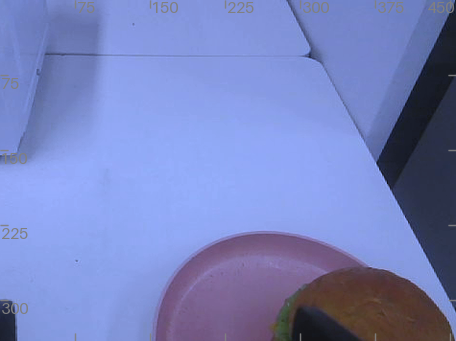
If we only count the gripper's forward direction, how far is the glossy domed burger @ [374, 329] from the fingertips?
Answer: About 13.6 cm.
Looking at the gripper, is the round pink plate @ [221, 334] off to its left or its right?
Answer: Right.
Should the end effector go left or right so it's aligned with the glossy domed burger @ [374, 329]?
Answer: Right.
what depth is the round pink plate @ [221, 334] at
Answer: About 38.5 cm.
